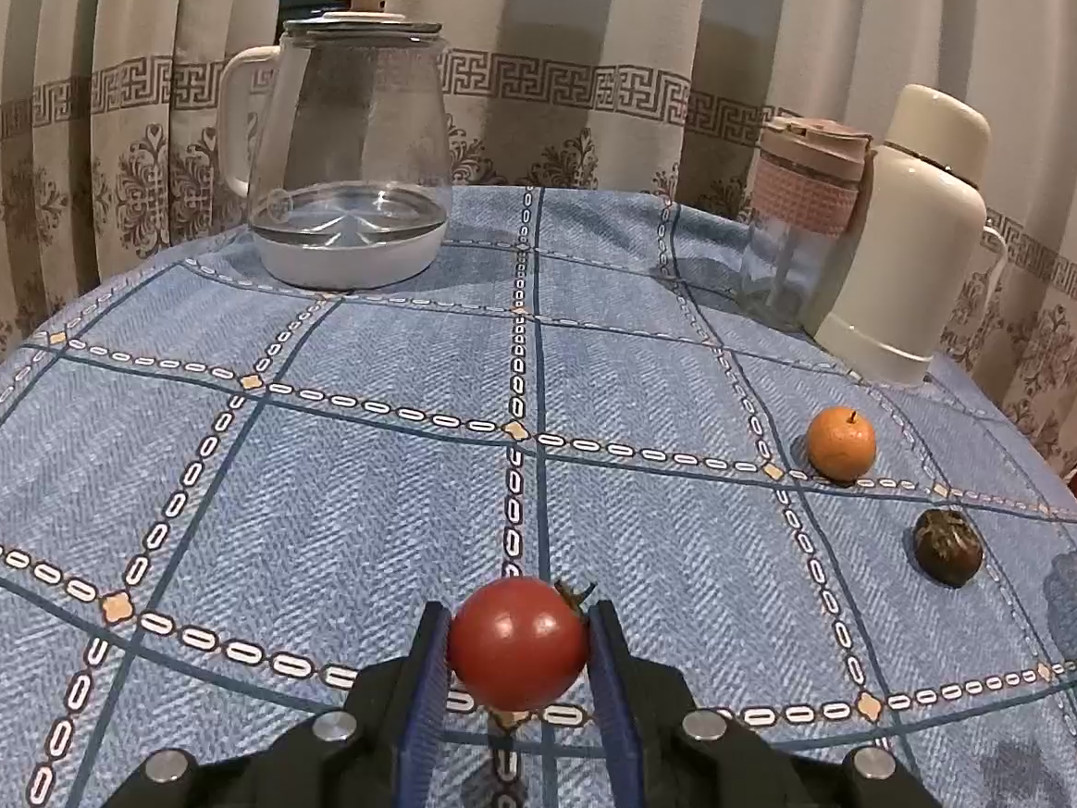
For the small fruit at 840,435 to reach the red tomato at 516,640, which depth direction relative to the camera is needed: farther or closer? closer
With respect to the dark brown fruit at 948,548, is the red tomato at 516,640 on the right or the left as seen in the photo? left
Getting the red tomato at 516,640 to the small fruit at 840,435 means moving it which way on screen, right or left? right
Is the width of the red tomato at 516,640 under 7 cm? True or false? true
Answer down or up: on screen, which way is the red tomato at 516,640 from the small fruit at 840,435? down
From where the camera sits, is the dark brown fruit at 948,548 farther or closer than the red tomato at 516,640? farther
